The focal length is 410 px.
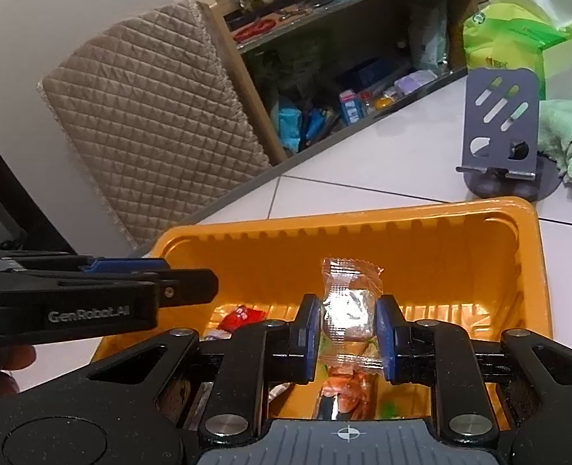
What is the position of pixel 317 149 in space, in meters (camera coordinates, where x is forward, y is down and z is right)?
(0.468, -0.094, 0.036)

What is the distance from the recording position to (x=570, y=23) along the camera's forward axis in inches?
11.35

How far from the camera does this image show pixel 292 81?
1.16 meters

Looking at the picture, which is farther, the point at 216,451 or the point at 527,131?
the point at 527,131

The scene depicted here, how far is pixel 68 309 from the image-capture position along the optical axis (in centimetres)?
13.5

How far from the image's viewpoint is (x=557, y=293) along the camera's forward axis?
227 millimetres

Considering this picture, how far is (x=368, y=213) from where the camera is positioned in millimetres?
252

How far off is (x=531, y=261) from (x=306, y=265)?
0.495 feet

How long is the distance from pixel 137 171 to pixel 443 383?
1.02 meters

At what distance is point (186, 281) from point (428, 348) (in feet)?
0.47

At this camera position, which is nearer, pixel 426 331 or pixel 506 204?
pixel 426 331

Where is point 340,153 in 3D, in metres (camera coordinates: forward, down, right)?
(0.443, -0.085, 0.058)

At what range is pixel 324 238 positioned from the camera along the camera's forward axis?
10.50 inches

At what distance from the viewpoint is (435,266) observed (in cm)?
24.5

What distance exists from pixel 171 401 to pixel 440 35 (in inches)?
44.74

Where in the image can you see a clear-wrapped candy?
(349, 304)

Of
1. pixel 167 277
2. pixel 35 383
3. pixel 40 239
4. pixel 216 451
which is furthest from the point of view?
pixel 40 239

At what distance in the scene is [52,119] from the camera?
107.6 centimetres
